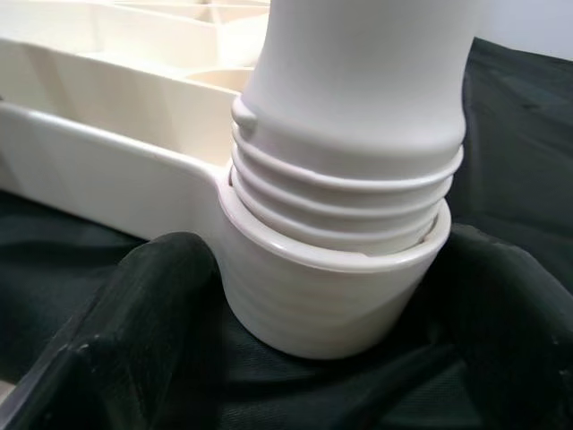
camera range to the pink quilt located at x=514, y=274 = not in frame
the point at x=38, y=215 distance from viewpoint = 4.7 inches
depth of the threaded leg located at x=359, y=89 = 2.2 inches
